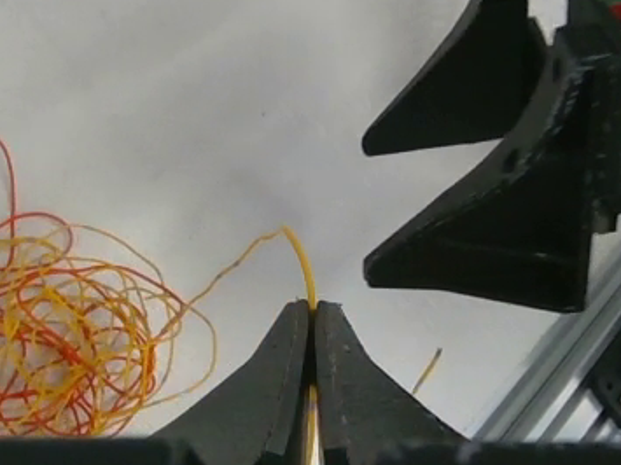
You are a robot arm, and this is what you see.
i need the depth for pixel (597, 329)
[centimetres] 54.6 cm
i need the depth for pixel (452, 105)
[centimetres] 30.6 cm
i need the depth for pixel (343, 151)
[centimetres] 47.6 cm
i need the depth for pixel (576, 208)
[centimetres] 21.7 cm
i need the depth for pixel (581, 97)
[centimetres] 19.4 cm
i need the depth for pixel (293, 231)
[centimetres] 44.9 cm
